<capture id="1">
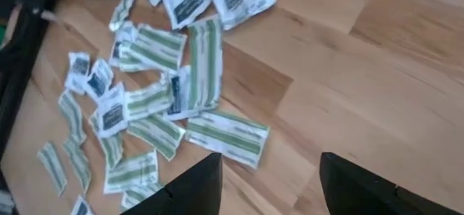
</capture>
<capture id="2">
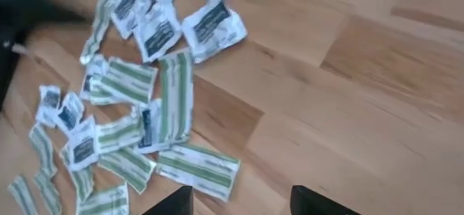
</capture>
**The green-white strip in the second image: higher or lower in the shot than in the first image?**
lower

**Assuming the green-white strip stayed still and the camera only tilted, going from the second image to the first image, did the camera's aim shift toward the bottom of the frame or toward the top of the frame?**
toward the bottom of the frame

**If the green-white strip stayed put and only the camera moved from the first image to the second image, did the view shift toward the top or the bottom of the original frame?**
the top

